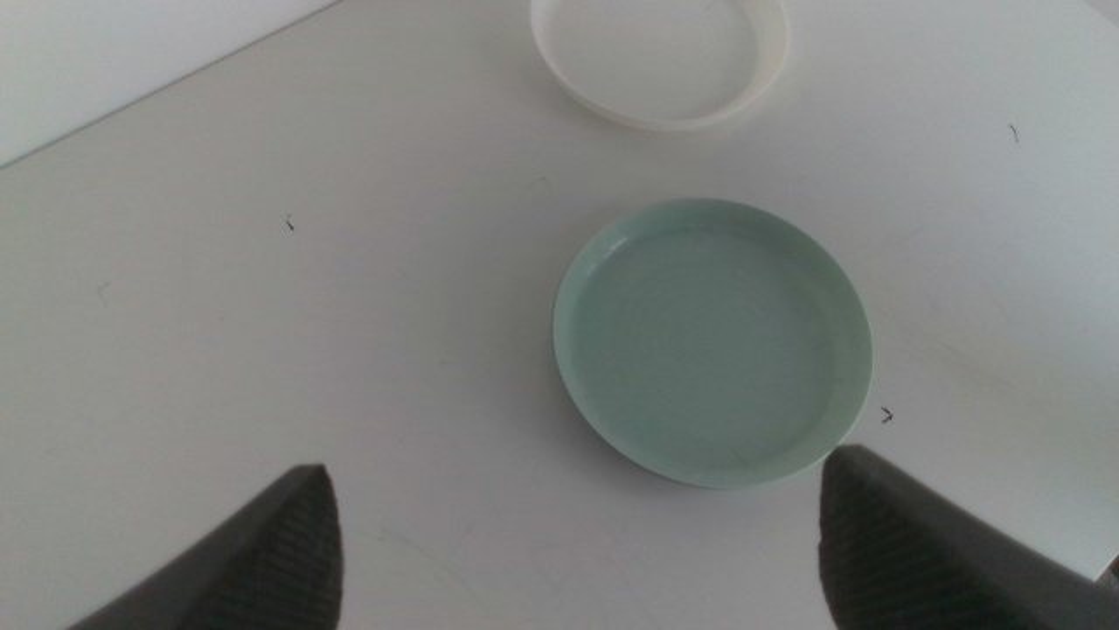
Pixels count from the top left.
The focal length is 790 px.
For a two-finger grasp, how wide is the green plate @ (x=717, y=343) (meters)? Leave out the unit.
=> 0.184
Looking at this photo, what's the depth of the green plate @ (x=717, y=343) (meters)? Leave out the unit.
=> 0.485
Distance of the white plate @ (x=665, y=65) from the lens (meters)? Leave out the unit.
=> 0.614
